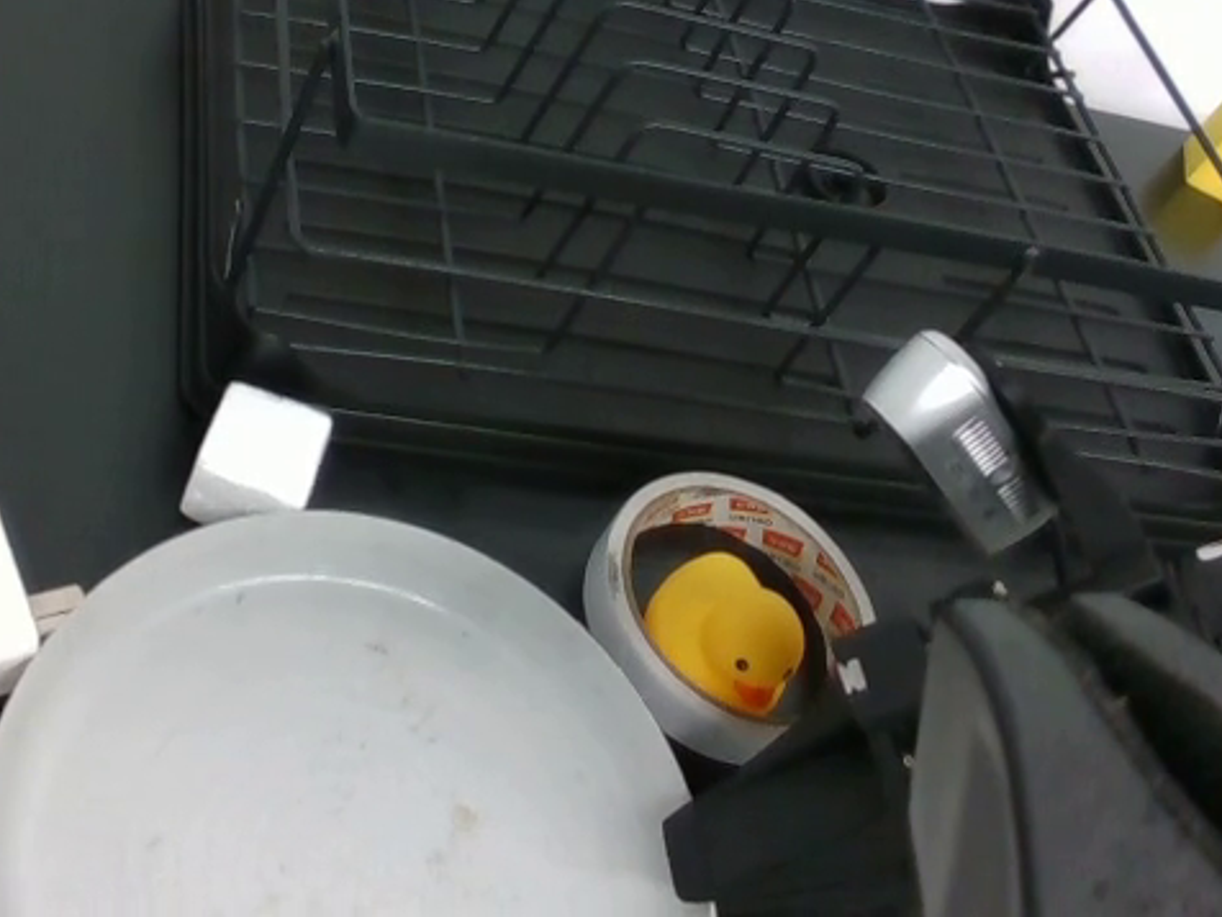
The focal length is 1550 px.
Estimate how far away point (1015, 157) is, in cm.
72.2
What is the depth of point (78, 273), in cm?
51.6
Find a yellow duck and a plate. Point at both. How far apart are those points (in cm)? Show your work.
Yellow duck: pixel (725, 633), depth ≈ 47.1 cm
Plate: pixel (304, 712), depth ≈ 42.9 cm
Difference in the image plane ≈ 12.4 cm
Depth difference = 47.1 - 42.9 = 4.2 cm
Distance = √(difference in the image plane² + depth difference²) = √(12.4² + 4.2²) = 13.1 cm
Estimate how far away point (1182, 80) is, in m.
0.837
